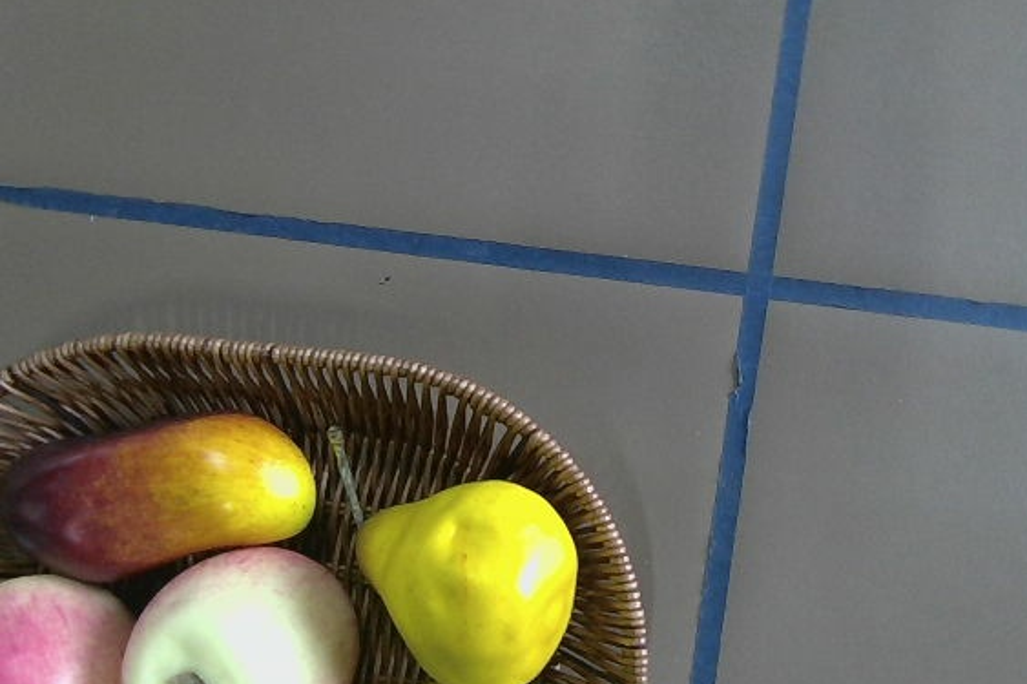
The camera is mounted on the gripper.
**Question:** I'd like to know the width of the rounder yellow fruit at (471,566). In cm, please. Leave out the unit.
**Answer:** 6.6

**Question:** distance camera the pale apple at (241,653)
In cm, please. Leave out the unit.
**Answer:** 28.8

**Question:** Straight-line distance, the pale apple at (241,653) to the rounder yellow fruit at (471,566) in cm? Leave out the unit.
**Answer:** 8.7

